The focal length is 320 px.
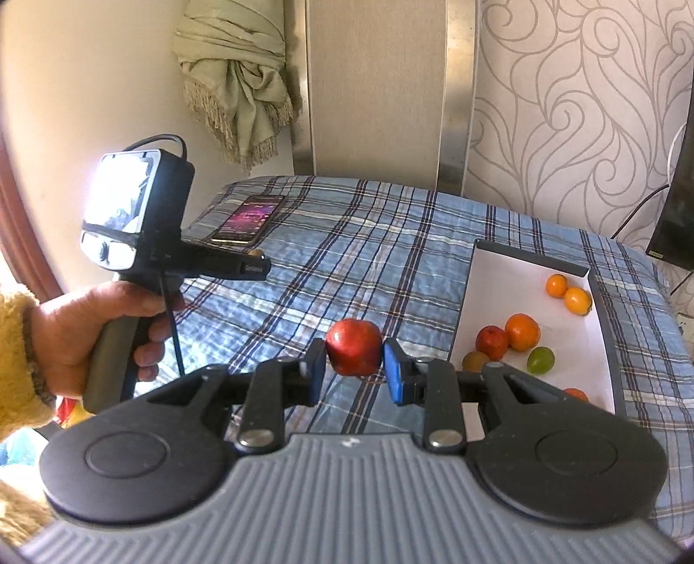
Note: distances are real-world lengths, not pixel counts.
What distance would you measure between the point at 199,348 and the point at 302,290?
0.463 feet

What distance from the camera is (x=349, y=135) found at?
651mm

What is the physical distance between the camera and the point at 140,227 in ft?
0.502

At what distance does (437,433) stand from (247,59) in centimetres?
66.9

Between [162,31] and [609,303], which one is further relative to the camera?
[162,31]

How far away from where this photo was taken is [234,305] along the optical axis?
1.192ft

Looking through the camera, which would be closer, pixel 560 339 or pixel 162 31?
pixel 560 339

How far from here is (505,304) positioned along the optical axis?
1.152 feet

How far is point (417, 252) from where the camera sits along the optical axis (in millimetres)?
443

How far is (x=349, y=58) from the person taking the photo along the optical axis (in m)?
0.551

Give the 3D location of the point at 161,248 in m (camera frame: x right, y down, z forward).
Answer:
(-0.115, -0.011, 0.170)

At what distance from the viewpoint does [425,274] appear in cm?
40.4

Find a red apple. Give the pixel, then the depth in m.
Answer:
(355, 352), 0.130 m

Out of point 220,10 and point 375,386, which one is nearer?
point 375,386

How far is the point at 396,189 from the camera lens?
0.559 meters

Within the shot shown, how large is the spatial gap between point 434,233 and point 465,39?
0.360m

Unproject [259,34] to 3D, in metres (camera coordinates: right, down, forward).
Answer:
(-0.177, -0.445, 0.481)

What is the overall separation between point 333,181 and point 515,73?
42.6cm
